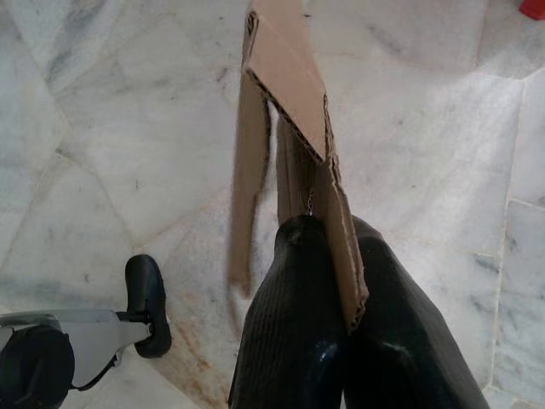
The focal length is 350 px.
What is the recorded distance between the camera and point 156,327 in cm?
63.7

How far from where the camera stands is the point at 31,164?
76.1cm

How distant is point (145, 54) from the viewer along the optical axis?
2.433 ft

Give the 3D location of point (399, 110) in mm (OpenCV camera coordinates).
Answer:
(251, -174, 681)

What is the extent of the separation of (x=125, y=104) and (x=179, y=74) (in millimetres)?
133

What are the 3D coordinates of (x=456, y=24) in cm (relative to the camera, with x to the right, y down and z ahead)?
(36.1, -34.2, 68.0)

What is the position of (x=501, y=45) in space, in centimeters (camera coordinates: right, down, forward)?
(44.4, -29.5, 66.9)

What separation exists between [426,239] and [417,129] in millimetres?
212

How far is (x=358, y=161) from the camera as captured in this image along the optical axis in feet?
2.208

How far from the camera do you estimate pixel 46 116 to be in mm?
762

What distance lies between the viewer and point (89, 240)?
2.411ft

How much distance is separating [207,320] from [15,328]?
367mm

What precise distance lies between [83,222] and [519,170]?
34.79 inches

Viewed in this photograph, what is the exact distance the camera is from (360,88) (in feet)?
2.271

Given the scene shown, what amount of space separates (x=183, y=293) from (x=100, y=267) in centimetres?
19.2

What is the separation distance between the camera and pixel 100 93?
2.460 feet

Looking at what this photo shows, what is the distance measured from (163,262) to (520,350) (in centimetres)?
68.8

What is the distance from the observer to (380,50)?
69.2 cm
